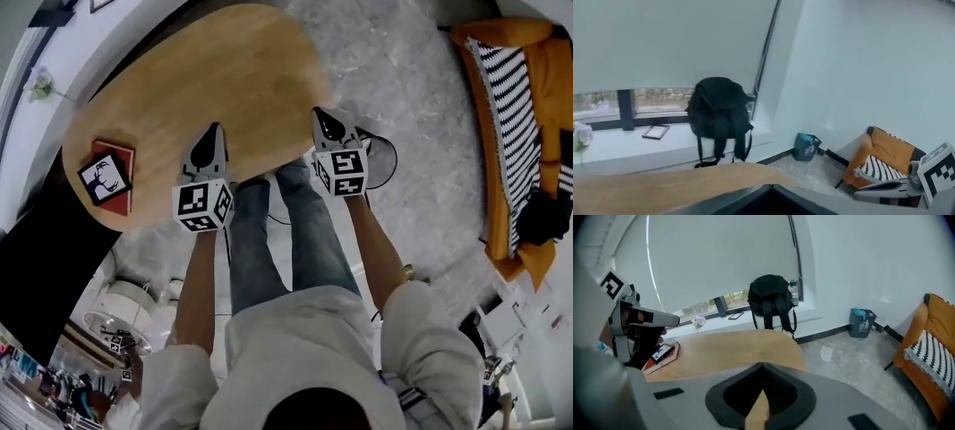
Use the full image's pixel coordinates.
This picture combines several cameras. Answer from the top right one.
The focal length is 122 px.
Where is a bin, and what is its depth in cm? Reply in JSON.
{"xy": [806, 147], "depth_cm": 127.9}
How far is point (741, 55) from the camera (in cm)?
75.9
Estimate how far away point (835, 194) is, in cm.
95.6
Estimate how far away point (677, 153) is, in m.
0.496
